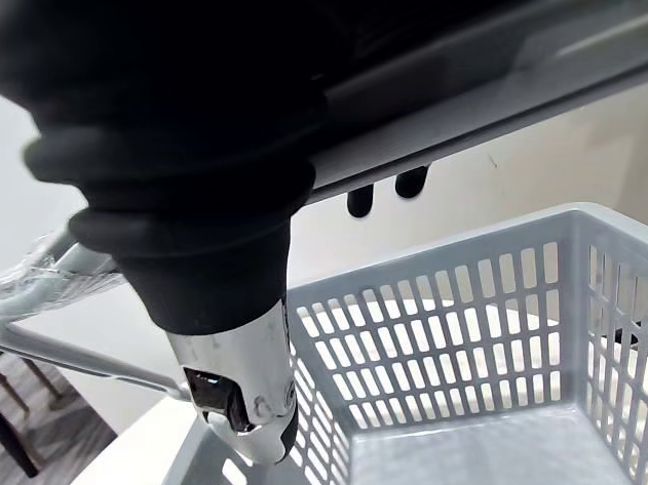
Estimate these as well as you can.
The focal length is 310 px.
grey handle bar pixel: (x=480, y=94)
